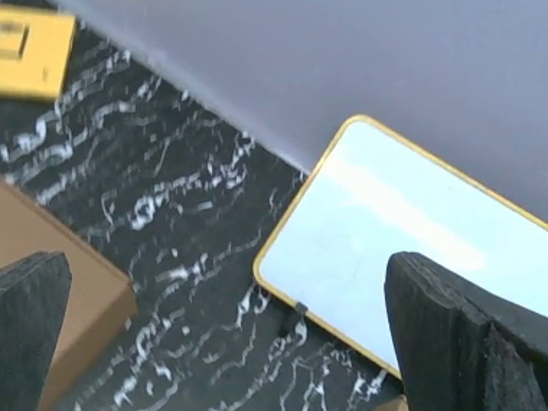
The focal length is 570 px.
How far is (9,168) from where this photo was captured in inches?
25.44

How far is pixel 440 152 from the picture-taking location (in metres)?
0.633

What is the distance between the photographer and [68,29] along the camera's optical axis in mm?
763

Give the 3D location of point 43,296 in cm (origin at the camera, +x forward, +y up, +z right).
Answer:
(13.9, -2.3, -5.7)

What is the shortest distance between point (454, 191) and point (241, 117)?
0.301 meters

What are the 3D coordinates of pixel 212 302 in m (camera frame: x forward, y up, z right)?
(0.612, -0.104, -0.066)

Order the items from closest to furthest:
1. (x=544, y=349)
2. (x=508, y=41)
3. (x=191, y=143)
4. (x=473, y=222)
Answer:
(x=544, y=349)
(x=508, y=41)
(x=473, y=222)
(x=191, y=143)

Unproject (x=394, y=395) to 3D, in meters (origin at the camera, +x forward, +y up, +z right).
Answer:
(0.598, -0.198, 0.125)

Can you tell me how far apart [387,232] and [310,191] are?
0.296 ft

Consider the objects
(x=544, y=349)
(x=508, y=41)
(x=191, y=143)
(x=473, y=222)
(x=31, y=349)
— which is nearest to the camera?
(x=544, y=349)

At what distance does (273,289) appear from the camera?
0.602m

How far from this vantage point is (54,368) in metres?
0.493

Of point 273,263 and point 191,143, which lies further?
point 191,143

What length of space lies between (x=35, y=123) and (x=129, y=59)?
0.533 feet

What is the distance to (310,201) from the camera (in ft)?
1.978

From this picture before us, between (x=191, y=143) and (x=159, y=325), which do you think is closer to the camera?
(x=159, y=325)

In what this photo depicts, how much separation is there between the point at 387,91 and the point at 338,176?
0.363 ft

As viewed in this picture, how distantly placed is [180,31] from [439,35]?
1.129 feet

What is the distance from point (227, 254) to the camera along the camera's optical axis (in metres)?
0.646

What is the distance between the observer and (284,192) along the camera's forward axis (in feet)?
2.327

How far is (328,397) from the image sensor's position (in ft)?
1.915

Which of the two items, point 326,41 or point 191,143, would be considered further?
point 191,143

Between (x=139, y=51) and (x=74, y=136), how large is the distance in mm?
169
